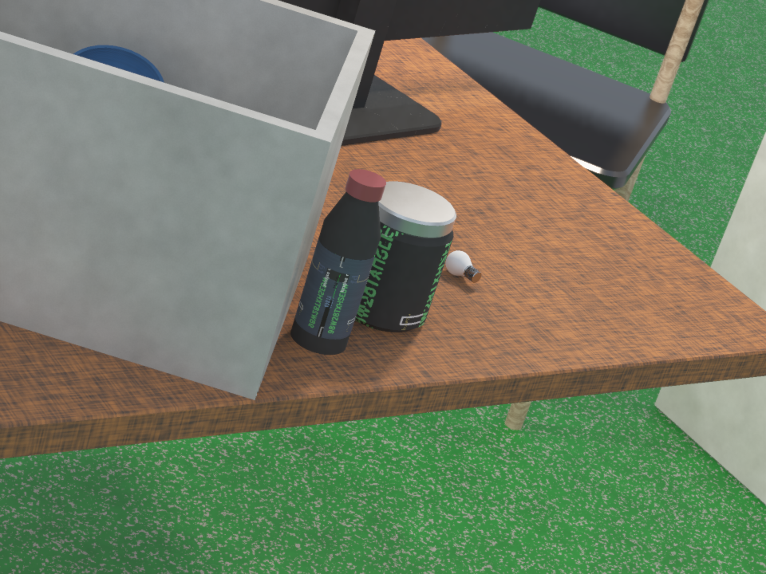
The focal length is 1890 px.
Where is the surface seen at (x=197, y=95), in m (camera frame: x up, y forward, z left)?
(0.136, 1.343, 0.132)

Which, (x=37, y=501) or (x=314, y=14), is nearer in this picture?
(x=314, y=14)

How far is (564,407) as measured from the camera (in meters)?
3.080

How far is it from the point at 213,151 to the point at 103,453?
51.77 inches

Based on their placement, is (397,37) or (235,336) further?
(397,37)

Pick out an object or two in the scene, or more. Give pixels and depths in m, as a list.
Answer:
- bulb (462, 266): 1.706 m

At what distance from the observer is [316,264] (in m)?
1.500

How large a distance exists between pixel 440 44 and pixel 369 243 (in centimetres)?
161.2

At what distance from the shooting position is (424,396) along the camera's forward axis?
1.535 m

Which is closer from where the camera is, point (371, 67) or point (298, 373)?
point (298, 373)

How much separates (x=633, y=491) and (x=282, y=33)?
4.970 feet

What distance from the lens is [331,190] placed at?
5.937ft

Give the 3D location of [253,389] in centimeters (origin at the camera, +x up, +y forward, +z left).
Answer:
(-7.7, 142.9, 9.8)

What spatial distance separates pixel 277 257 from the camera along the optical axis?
1.380 metres

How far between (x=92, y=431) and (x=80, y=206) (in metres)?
0.165

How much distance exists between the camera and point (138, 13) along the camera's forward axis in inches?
61.96

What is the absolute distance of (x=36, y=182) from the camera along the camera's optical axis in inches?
54.21

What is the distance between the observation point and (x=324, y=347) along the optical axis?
4.991 feet
